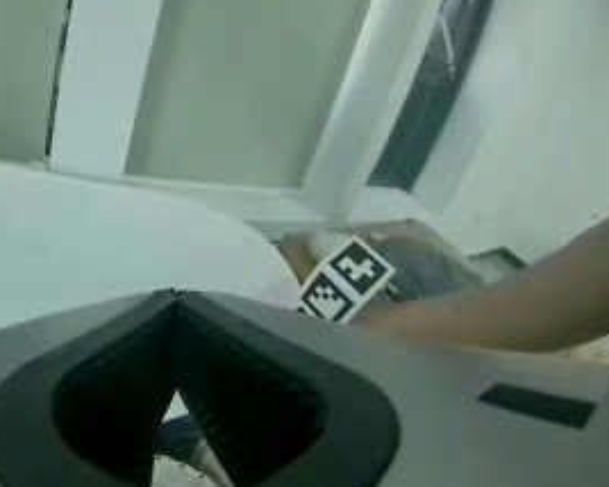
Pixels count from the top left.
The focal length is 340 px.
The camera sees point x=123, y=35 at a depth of 62cm.
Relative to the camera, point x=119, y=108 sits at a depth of 73cm.
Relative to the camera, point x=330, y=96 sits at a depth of 135cm.
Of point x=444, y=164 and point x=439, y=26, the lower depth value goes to point x=439, y=26.
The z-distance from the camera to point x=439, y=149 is 209cm.
